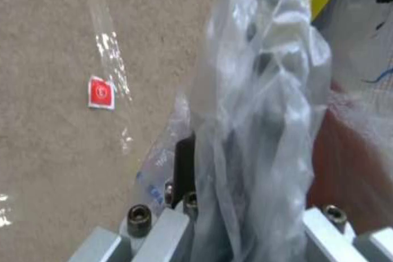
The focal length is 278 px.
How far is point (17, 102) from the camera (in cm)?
47.5
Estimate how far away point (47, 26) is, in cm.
54.4
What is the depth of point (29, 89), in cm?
49.0
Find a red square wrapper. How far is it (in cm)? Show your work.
Position in the image: (102, 92)
Opposite edges: (88, 92), (114, 92)
Size in the image = 114 - 88 = 26 px
True size ≈ 4.7 cm
Depth = focal length × true size / size in the image = 278 × 4.7 / 26 = 50.3 cm
